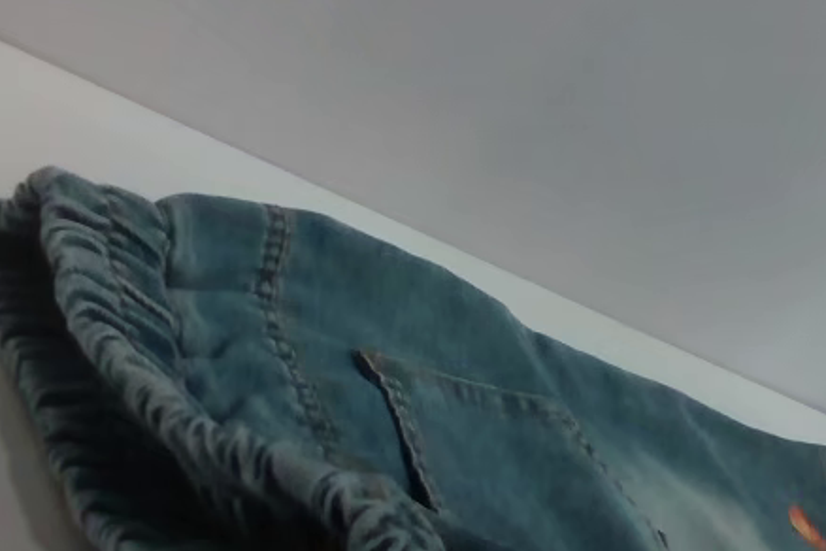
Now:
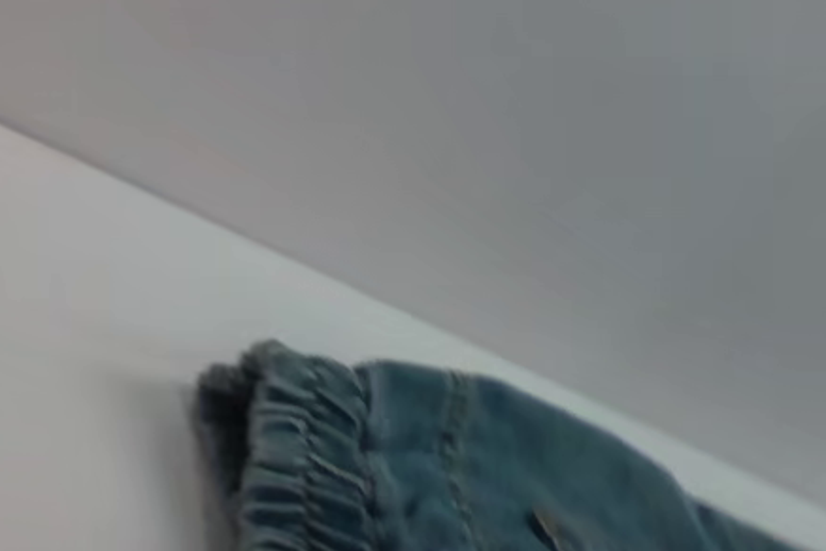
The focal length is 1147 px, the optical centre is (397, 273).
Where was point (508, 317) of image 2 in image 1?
[342, 157]
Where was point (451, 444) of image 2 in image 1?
[270, 282]
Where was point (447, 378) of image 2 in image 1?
[264, 213]
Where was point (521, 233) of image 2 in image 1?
[350, 64]
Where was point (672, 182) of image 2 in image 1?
[505, 6]
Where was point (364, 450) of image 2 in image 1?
[170, 286]
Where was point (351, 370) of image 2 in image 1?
[151, 203]
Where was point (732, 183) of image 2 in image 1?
[567, 8]
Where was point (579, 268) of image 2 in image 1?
[414, 103]
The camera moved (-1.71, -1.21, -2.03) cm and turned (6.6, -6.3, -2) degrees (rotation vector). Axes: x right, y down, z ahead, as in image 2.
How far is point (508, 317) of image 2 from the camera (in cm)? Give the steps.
In image 1: (342, 157)
Lens distortion: small
With the camera's turn undone = (342, 157) rotated by (-6.6, 6.3, 2) degrees = (470, 290)
Shift in x = 470 - 508 = -38 px
Pixels from centre = 470 - 397 = 73 px
Depth = (focal length * move right - pixels from centre * move ahead) / shift = (1147 * (-1.71) - 73 * (-2.03)) / (-38) = (-1961.37 - (-148.19)) / (-38) = -1813.18 / (-38) = 47.7 cm
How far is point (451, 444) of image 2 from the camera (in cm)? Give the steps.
In image 1: (270, 282)
Lens distortion: small
With the camera's turn undone = (270, 282) rotated by (-6.6, 6.3, 2) degrees = (394, 412)
Shift in x = 394 - 451 = -57 px
Pixels from centre = 394 - 397 = -3 px
Depth = (focal length * move right - pixels from centre * move ahead) / shift = (1147 * (-1.71) - (-3) * (-2.03)) / (-57) = (-1961.37 - 6.09) / (-57) = -1967.46 / (-57) = 34.5 cm
